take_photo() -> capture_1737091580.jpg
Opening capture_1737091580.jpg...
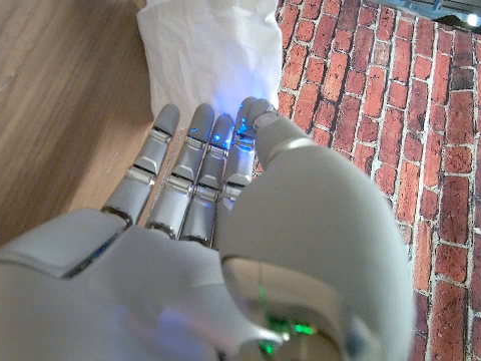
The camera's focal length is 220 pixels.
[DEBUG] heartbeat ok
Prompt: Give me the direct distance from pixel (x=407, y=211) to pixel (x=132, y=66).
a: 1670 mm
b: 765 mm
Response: b

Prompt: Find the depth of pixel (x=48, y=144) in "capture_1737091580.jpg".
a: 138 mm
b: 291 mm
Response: a

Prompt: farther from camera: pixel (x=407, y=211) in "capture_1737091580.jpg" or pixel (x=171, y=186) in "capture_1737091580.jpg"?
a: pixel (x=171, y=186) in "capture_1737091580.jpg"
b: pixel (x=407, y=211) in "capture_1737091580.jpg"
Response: b

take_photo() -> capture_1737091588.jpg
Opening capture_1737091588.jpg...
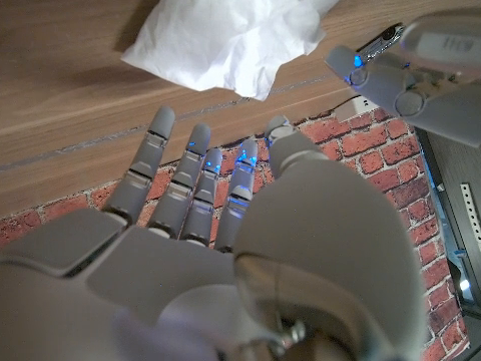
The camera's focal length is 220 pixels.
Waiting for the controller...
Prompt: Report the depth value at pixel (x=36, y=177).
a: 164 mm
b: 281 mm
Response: b

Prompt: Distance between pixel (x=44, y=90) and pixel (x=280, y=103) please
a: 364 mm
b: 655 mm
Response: a

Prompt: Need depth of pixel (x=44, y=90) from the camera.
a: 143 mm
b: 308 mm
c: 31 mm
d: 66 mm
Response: a

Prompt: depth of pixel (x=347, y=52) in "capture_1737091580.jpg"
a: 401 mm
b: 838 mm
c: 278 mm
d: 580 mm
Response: b

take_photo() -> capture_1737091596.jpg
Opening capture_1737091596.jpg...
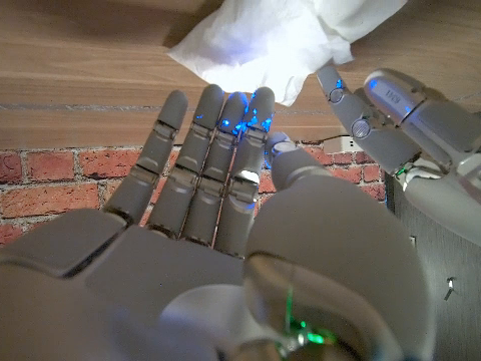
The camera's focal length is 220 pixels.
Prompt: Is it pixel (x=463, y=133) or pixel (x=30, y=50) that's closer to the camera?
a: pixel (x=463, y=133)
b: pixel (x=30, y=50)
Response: a

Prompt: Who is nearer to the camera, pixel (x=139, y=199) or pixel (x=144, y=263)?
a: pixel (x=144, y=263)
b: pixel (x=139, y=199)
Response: a

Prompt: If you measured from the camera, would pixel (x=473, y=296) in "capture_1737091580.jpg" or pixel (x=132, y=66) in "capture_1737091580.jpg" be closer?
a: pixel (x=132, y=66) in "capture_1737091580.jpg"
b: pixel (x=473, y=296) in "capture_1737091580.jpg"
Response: a

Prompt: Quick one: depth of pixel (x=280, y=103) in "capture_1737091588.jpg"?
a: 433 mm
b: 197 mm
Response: a

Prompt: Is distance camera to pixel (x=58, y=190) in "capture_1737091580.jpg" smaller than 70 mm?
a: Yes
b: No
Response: b

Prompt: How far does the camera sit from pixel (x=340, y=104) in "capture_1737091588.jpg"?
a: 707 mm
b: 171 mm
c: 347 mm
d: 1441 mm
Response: a

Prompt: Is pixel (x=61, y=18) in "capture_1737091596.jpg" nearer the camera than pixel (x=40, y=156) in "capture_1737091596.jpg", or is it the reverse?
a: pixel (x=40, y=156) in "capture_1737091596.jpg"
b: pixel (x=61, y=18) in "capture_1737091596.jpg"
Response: b

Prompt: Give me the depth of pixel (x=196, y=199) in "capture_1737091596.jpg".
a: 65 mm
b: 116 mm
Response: b

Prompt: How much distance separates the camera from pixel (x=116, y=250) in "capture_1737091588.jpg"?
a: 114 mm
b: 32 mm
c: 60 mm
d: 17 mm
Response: c

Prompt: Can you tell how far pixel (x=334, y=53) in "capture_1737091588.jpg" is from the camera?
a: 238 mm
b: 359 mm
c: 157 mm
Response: c

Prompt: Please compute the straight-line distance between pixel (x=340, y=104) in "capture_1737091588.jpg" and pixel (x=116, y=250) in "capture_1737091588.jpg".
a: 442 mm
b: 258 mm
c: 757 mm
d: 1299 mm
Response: c

